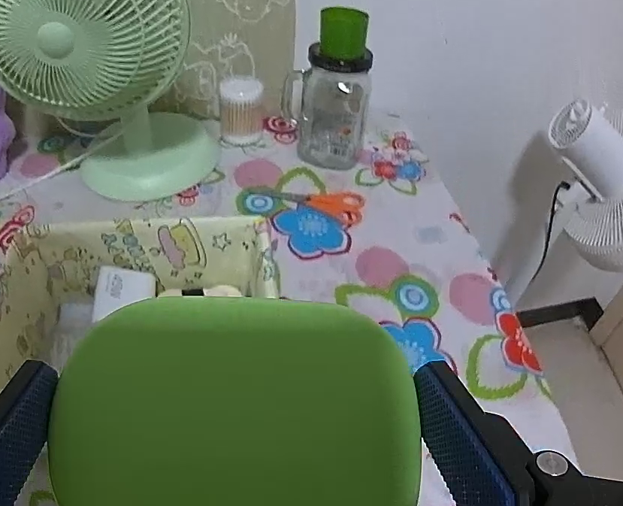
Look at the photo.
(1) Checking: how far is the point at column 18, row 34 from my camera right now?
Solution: Roughly 11.7 in.
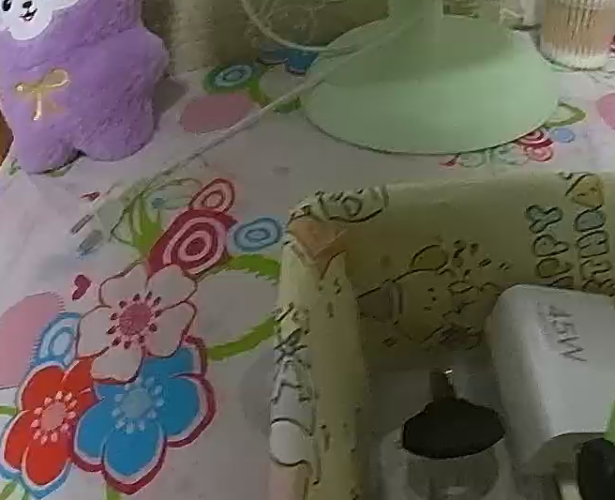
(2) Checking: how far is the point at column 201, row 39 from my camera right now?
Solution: Roughly 18.1 in.
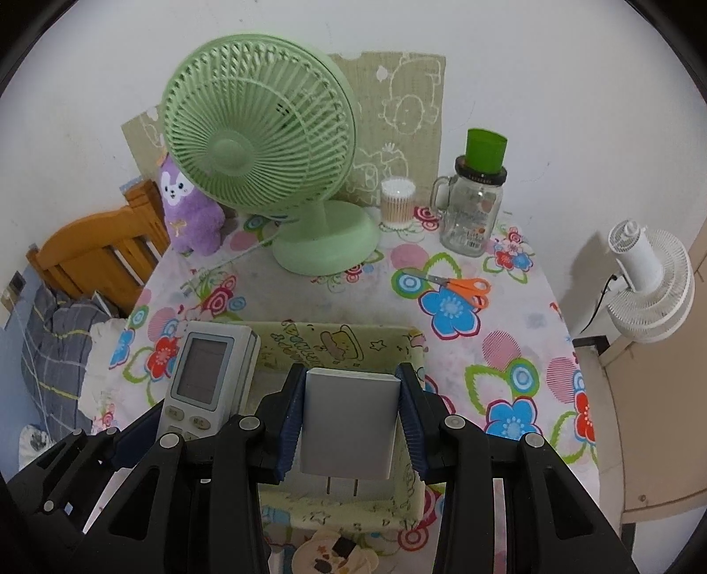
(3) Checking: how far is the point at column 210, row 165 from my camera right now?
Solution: Roughly 8.5 in.
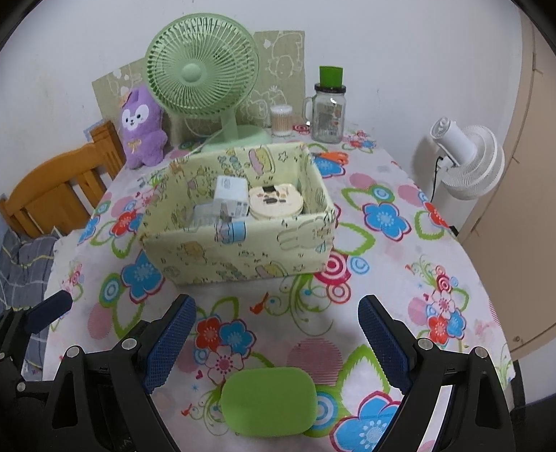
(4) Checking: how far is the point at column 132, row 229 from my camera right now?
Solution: Roughly 13.3 in.
